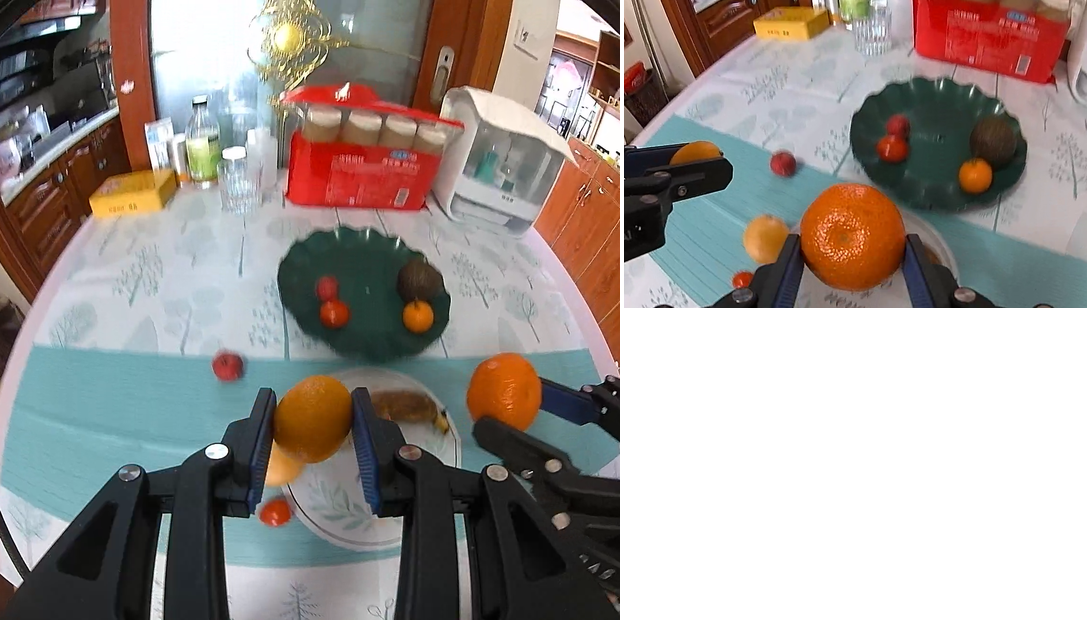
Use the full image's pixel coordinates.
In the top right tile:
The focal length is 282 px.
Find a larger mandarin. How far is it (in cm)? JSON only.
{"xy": [853, 236], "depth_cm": 10.5}
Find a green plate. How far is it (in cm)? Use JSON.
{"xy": [944, 110], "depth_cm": 40.2}
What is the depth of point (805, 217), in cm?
11.6
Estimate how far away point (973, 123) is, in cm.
38.0
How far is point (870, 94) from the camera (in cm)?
41.2
